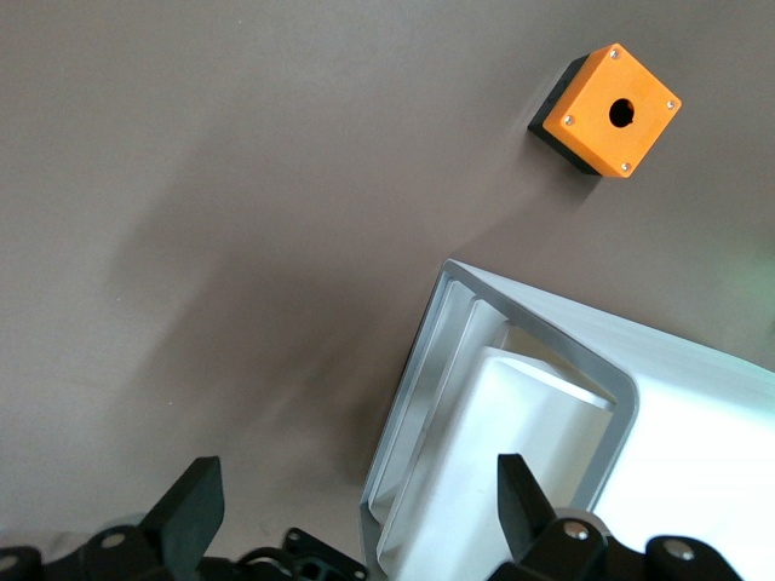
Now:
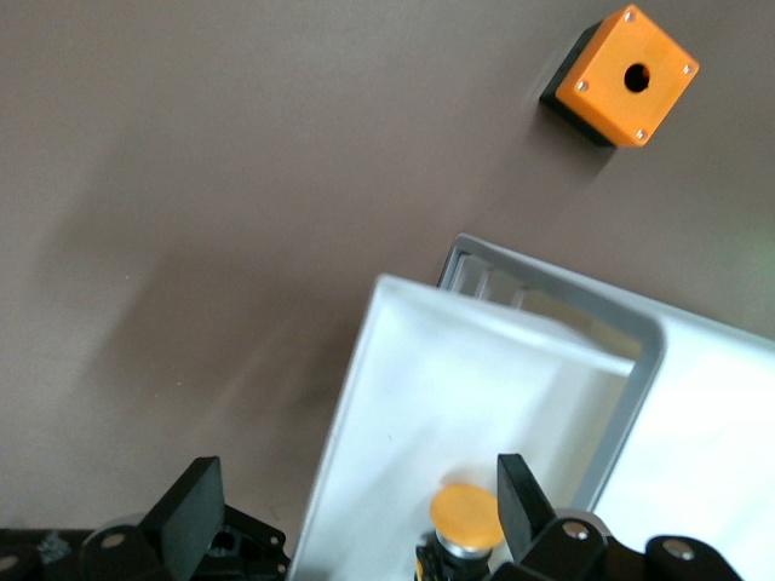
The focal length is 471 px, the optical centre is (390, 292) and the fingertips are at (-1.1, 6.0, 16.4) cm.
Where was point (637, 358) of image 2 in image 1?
[616, 406]
